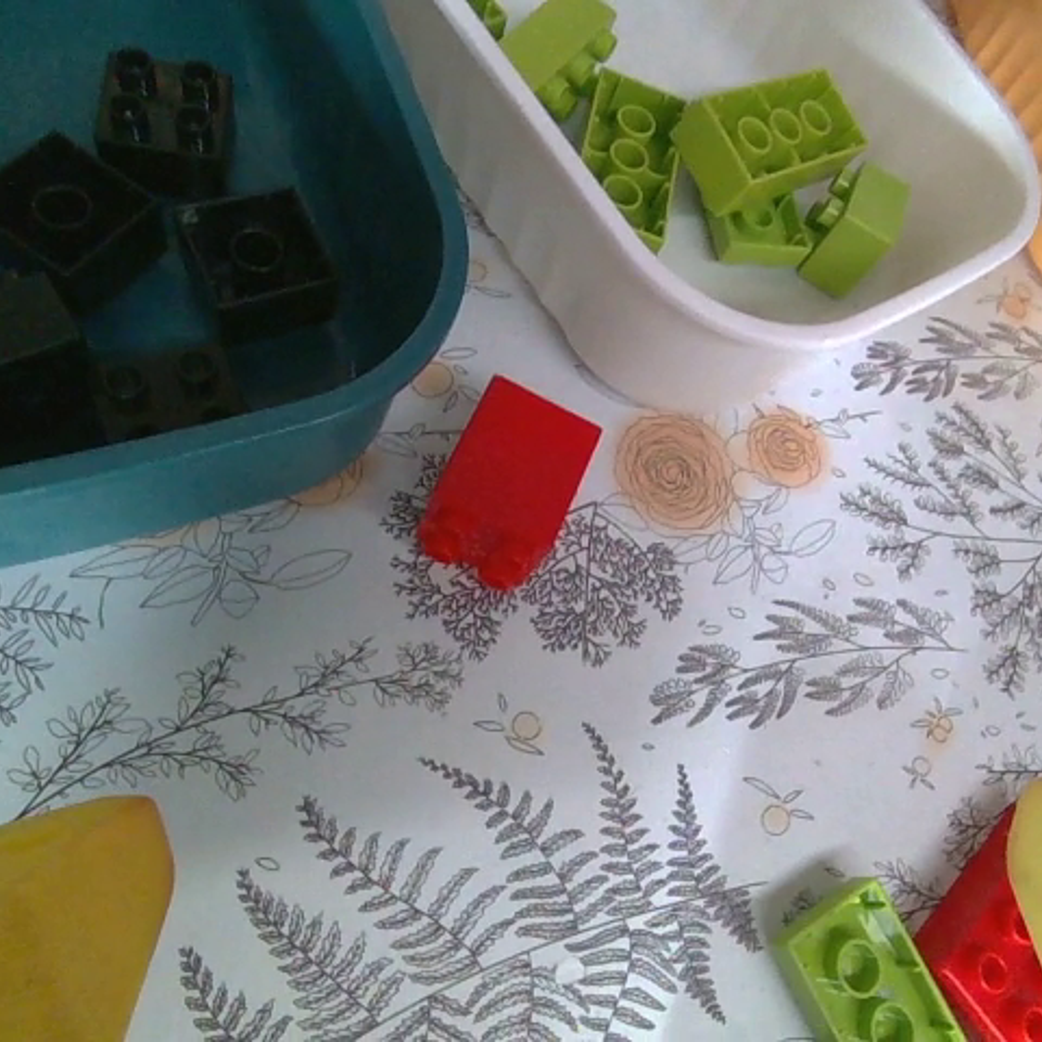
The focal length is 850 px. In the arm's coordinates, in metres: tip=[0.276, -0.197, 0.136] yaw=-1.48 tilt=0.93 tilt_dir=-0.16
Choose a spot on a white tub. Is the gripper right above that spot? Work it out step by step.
White tub: at (687, 331)
Going straight down, the gripper lands at: (423, 874)
Gap right in the image: about 0.048 m
Gap up in the image: about 0.124 m
Image right, in the arm's axes = (cos(yaw), sin(yaw)) = (cos(-1.48), sin(-1.48)) = (0.091, -0.996)
Image up, in the arm's axes = (-sin(yaw), cos(yaw)) = (0.996, 0.091)
Move = gap right * image right + gap up * image up = 0.048 * (0.091, -0.996) + 0.124 * (0.996, 0.091) = (0.128, -0.037) m
New position = tip + move = (0.276, -0.197) + (0.128, -0.037) = (0.404, -0.234) m
Distance to move = sqrt(0.128^2 + (-0.037)^2) = 0.133 m
Lined up (within 0.02 m)? 0.133 >= 0.02, so no
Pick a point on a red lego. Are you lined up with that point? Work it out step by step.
Red lego: at (509, 483)
Going straight down, the gripper lands at: (423, 874)
Gap right in the image: about 0.010 m
Gap up in the image: about 0.087 m
Image right, in the arm's axes = (cos(yaw), sin(yaw)) = (cos(-1.48), sin(-1.48)) = (0.091, -0.996)
Image up, in the arm's axes = (-sin(yaw), cos(yaw)) = (0.996, 0.091)
Move = gap right * image right + gap up * image up = 0.010 * (0.091, -0.996) + 0.087 * (0.996, 0.091) = (0.088, -0.002) m
New position = tip + move = (0.276, -0.197) + (0.088, -0.002) = (0.364, -0.199) m
Distance to move = sqrt(0.088^2 + (-0.002)^2) = 0.088 m
Lined up (within 0.02 m)? 0.088 >= 0.02, so no
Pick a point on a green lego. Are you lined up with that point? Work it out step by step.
Green lego: at (754, 142)
Going straight down, the gripper lands at: (423, 874)
Gap right in the image: about 0.085 m
Gap up in the image: about 0.218 m
Image right, in the arm's axes = (cos(yaw), sin(yaw)) = (cos(-1.48), sin(-1.48)) = (0.091, -0.996)
Image up, in the arm's axes = (-sin(yaw), cos(yaw)) = (0.996, 0.091)
Move = gap right * image right + gap up * image up = 0.085 * (0.091, -0.996) + 0.218 * (0.996, 0.091) = (0.225, -0.065) m
New position = tip + move = (0.276, -0.197) + (0.225, -0.065) = (0.501, -0.262) m
Distance to move = sqrt(0.225^2 + (-0.065)^2) = 0.234 m
Lined up (within 0.02 m)? 0.234 >= 0.02, so no
